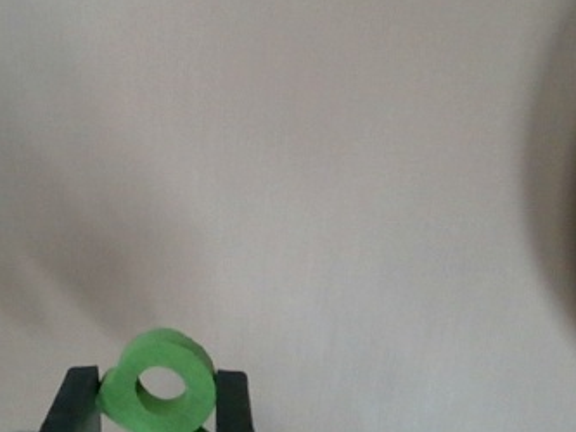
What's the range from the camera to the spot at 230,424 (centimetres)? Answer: The depth is 13.6 cm.
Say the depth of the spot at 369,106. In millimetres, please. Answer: Roughly 210 mm from the viewpoint.
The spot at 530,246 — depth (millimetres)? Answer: Somewhere near 229 mm.
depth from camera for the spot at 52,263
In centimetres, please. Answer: Close to 19.3 cm.
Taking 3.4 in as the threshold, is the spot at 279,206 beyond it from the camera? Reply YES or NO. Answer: YES.
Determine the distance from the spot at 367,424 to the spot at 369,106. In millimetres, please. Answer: Best guess: 101 mm.
